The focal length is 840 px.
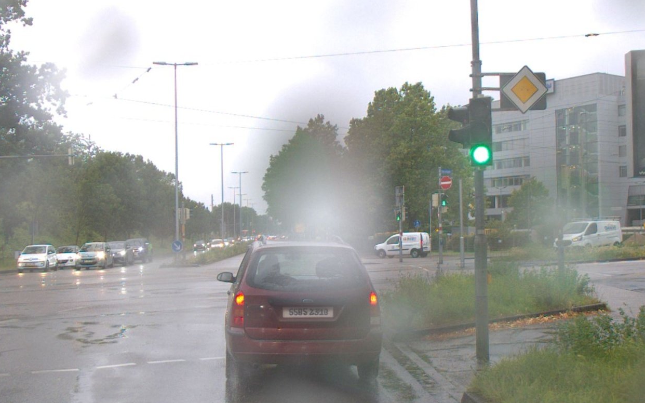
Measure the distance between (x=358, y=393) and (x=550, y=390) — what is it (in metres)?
2.07

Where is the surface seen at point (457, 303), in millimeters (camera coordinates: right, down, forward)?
(2140, 1548, 13320)

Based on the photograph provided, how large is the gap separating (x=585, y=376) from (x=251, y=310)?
10.0 ft

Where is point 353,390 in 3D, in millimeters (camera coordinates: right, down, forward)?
(304, 1764, 8158)

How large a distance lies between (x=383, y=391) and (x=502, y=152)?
3.82 meters

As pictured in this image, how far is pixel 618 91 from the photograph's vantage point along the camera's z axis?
10269 millimetres

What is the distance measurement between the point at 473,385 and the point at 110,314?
10268mm

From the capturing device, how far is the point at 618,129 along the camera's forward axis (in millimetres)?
10226

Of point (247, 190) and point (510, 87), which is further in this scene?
point (510, 87)

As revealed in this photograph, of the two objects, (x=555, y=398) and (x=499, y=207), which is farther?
(x=499, y=207)

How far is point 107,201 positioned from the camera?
260 ft

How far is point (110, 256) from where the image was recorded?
48888 millimetres

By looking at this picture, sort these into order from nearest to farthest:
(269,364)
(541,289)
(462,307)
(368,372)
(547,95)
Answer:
(269,364) → (368,372) → (547,95) → (462,307) → (541,289)

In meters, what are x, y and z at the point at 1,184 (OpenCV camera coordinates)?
(-20.03, -1.02, 51.93)

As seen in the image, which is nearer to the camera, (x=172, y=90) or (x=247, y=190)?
(x=247, y=190)

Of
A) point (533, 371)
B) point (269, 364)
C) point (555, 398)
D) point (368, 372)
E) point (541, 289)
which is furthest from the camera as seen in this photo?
point (541, 289)

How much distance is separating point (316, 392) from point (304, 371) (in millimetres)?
226

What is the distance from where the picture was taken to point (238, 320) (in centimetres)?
807

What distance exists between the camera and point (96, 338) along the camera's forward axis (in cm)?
1272

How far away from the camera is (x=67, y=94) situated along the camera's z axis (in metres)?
59.1

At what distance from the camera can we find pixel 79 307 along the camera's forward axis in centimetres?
1834

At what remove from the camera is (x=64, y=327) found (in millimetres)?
14381

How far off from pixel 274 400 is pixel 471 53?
492 cm
